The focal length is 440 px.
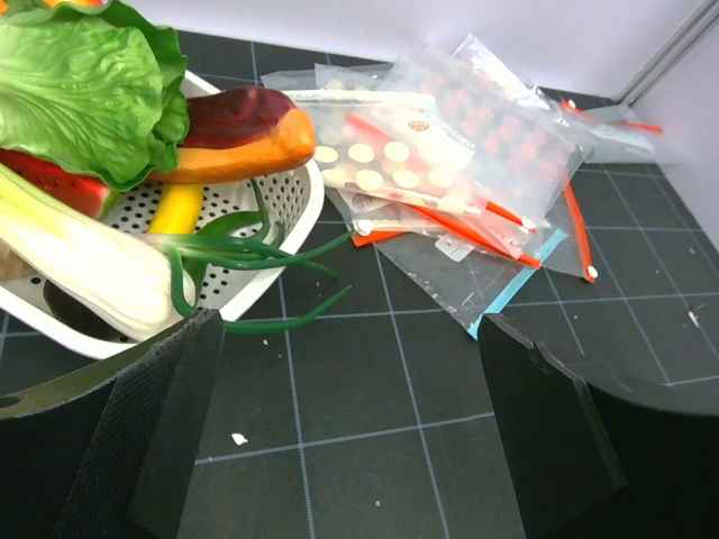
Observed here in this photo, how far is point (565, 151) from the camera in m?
0.634

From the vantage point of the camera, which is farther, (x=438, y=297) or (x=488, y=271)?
(x=488, y=271)

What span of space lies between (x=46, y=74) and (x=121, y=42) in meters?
0.052

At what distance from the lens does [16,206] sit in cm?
26.5

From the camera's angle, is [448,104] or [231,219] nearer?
[231,219]

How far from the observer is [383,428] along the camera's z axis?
14.37 inches

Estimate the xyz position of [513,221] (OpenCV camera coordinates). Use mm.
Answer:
(176, -58, 507)

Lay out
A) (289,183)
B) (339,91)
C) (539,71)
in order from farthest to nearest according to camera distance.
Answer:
1. (539,71)
2. (339,91)
3. (289,183)

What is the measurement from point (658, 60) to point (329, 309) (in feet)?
2.574

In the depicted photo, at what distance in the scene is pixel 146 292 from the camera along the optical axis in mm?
257

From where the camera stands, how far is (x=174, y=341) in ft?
0.373

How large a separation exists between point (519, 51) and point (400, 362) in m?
0.588

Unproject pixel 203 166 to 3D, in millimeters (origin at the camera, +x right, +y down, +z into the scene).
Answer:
(-123, -82, 345)

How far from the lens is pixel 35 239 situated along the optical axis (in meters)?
0.256

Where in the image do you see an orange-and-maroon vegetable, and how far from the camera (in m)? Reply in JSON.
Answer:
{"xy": [242, 128], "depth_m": 0.347}

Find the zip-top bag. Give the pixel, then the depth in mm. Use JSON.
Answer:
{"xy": [376, 157], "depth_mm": 490}

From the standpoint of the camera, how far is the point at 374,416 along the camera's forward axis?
0.368m

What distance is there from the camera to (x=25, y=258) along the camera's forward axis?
255mm

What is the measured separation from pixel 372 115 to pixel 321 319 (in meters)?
0.285
